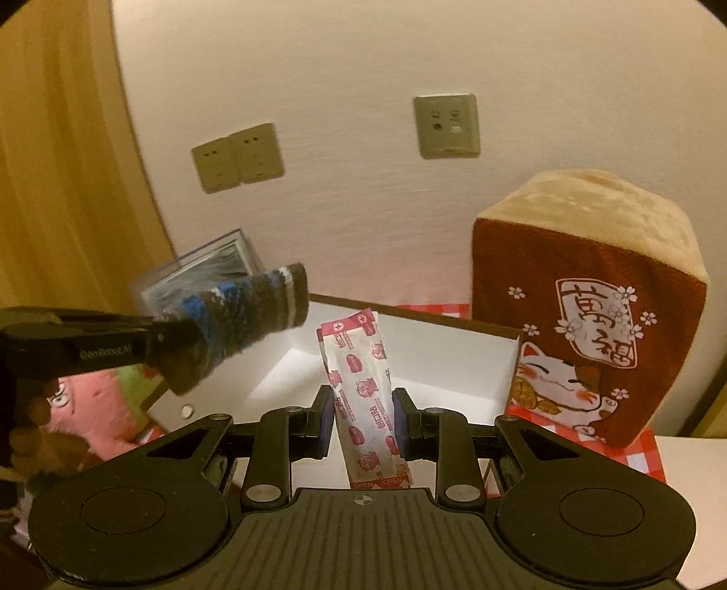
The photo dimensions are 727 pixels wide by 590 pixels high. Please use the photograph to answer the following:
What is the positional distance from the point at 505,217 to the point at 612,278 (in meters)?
0.11

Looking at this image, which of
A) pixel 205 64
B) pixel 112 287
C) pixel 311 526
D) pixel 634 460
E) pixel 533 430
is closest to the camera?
pixel 311 526

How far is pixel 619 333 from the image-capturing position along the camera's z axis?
23.1 centimetres

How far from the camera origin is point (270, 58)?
390 mm

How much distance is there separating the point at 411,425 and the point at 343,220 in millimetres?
474

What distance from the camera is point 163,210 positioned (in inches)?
23.24

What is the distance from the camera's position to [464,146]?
0.42 metres

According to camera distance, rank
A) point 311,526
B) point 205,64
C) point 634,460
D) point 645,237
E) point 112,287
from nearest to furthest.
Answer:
1. point 311,526
2. point 645,237
3. point 634,460
4. point 205,64
5. point 112,287

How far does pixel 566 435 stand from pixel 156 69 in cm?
85.2

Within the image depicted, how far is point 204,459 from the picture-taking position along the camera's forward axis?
6.5cm

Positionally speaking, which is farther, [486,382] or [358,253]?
[358,253]

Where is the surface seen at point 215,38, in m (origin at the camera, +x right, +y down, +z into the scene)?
(-0.238, -0.447, 0.375)

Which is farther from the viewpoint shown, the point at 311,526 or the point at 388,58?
the point at 388,58

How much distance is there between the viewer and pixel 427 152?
435 mm

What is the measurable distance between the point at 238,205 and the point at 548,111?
0.52 metres

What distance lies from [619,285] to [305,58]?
0.48 metres

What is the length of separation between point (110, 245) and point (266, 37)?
44.0 cm

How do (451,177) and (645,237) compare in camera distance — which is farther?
(451,177)

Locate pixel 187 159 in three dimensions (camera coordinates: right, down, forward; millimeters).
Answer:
(-319, -283, 515)

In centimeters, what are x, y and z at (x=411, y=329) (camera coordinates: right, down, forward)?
(5.5, 1.7, 38.3)

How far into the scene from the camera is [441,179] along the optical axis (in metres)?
0.46

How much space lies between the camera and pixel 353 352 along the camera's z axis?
0.15 metres

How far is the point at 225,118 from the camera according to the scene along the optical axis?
46.1cm
